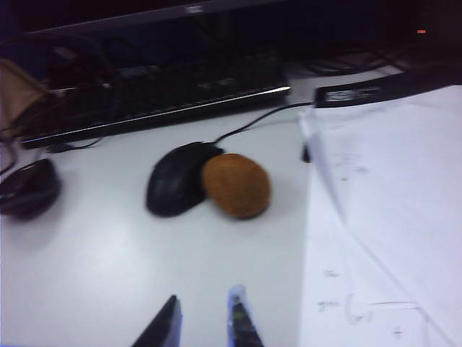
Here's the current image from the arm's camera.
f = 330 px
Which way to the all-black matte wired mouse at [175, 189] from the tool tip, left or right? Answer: Left.
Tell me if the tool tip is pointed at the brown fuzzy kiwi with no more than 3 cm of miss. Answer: Nope.
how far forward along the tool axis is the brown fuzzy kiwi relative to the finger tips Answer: 18.1 cm.
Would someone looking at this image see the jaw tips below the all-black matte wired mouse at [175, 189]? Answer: Yep.
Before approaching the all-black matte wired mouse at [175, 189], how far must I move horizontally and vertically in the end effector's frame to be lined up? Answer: Left 5.5 cm; down 10.6 cm.
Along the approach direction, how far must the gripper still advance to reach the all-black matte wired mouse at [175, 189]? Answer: 20.9 cm.
